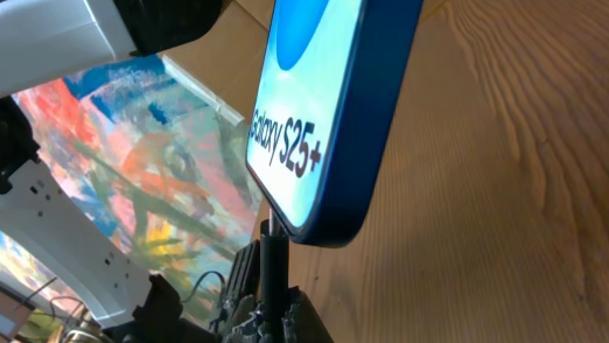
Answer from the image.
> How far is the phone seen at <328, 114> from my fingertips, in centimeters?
6.3 cm.
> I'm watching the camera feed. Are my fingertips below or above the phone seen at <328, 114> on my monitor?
Below.
